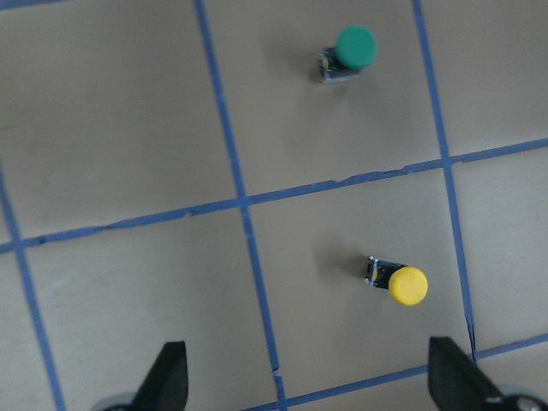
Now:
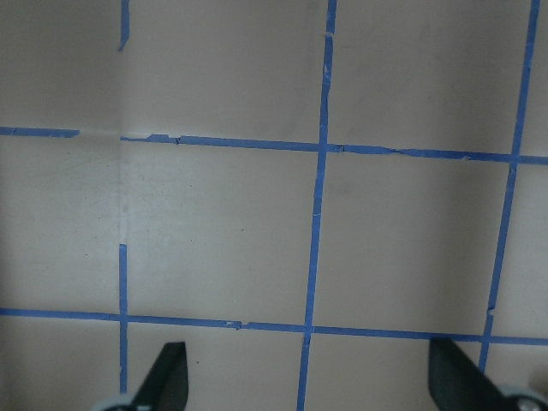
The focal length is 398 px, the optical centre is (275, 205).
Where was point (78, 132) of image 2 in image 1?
out of view
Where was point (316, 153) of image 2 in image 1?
[13, 253]
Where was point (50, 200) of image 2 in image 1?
out of view
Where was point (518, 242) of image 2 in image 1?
[279, 289]
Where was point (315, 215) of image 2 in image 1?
[35, 324]
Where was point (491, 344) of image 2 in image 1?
[289, 408]
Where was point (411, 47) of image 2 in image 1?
[84, 110]
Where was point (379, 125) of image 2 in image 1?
[77, 203]
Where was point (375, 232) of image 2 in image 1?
[113, 323]
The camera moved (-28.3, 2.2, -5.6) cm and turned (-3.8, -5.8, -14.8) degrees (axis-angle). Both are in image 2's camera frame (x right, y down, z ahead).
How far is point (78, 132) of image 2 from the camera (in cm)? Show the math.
In image 1: out of view, so can't triangulate
Estimated depth ≈ 49.6 cm
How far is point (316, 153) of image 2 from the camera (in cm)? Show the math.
In image 1: (13, 253)
Lens distortion: small
Without the rotation = (13, 253) rotated by (3.8, 5.8, 14.8) degrees = (67, 165)
Disparity in x = 67 - 316 = -249 px
Pixels from centre = 67 - 275 = -208 px
Depth = (focal length * move right - pixels from centre * move ahead) / disparity = (398 * (-28.3) - (-208) * (-5.6)) / (-249) = (-11263.4 - 1164.8) / (-249) = -12428.2 / (-249) = 49.9 cm
